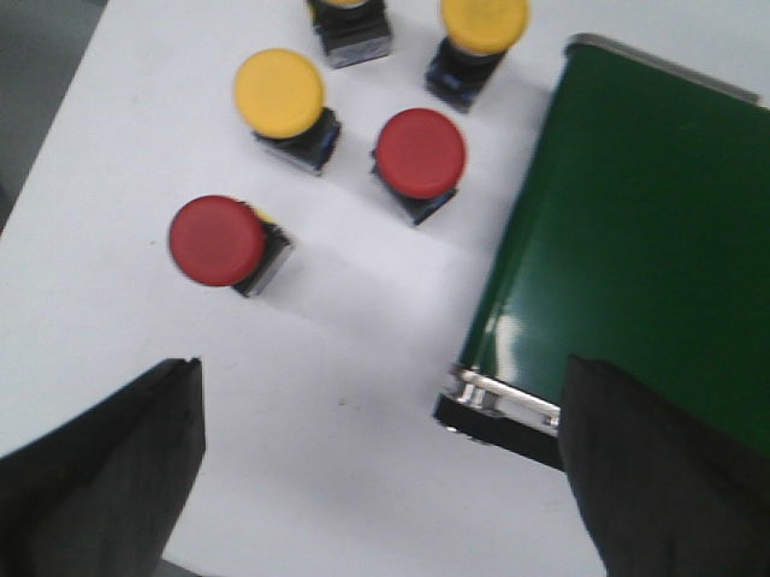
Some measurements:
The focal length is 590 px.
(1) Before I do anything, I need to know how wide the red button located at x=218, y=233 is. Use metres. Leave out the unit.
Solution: 0.038
